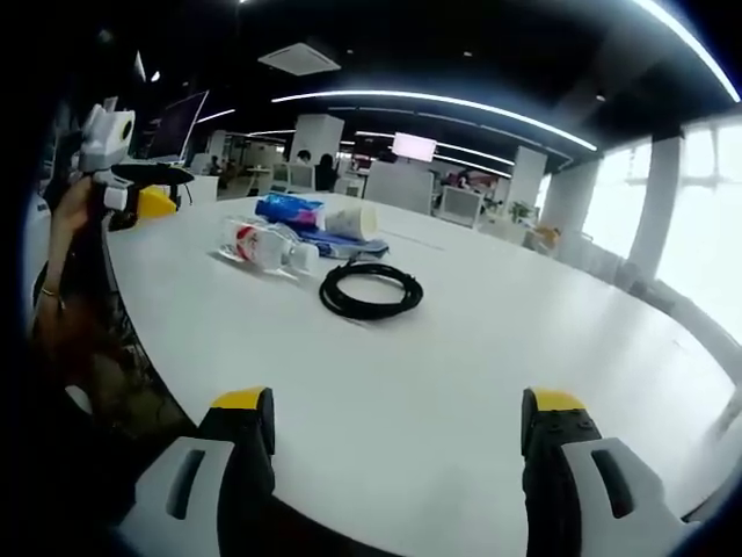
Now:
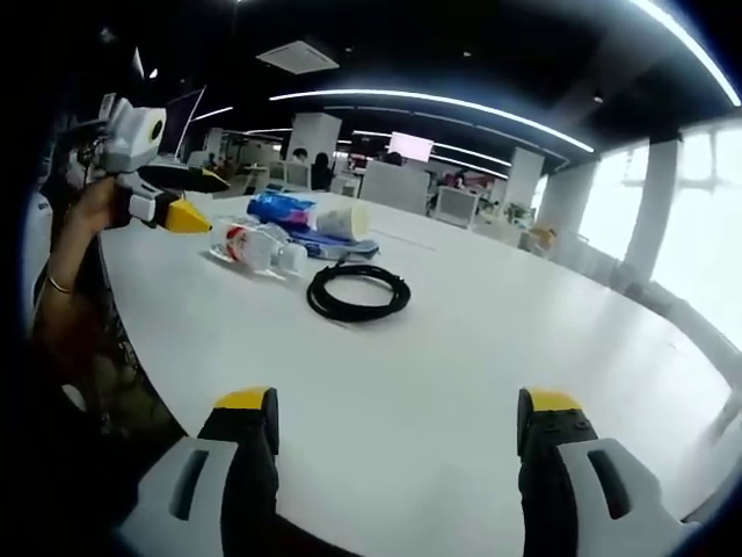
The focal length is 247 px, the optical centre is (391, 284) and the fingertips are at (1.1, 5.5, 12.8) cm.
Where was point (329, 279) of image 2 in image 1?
[341, 277]
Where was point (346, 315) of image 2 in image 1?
[359, 312]
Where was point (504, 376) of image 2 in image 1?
[509, 375]
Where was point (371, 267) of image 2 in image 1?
[382, 266]
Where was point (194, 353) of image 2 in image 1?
[204, 352]
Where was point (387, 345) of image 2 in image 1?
[398, 343]
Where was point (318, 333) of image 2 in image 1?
[330, 331]
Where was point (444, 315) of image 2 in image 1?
[455, 312]
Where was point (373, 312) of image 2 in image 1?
[386, 310]
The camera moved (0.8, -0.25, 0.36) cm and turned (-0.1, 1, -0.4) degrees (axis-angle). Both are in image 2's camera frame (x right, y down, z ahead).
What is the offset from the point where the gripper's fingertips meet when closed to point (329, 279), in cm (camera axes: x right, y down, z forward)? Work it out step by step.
Match in image 1: (341, 277)
Lens distortion: small
With the camera's turn undone = (341, 277) rotated by (0.1, -1, 0.4) degrees = (337, 276)
Disparity in x = 337 − 329 = 8 px, too small to triangulate
Depth by eye ≈ 30.8 cm
Right of the camera ≈ -7.9 cm
Down from the camera ≈ -0.7 cm
Offset = (right, down, depth) − fingertips = (-7.9, -0.7, 30.8) − (1.1, 5.5, 12.8) = (-9.0, -6.2, 18.0) cm
Between the fingers? no
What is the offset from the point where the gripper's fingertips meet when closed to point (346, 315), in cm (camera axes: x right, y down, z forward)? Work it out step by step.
Match in image 1: (359, 312)
Lens distortion: small
With the camera's turn undone = (359, 312) rotated by (0.1, -1, 0.4) degrees = (354, 311)
Disparity in x = 354 − 346 = 8 px, too small to triangulate
Depth by eye ≈ 24.1 cm
Right of the camera = (x − centre x) × depth / focal length = (346 − 391) × 24.1 / 247 = -4.4 cm
Down from the camera = (y − centre y) × depth / focal length = (315 − 284) × 24.1 / 247 = 3.0 cm
Offset = (right, down, depth) − fingertips = (-4.4, 3.0, 24.1) − (1.1, 5.5, 12.8) = (-5.5, -2.5, 11.3) cm
Between the fingers? no
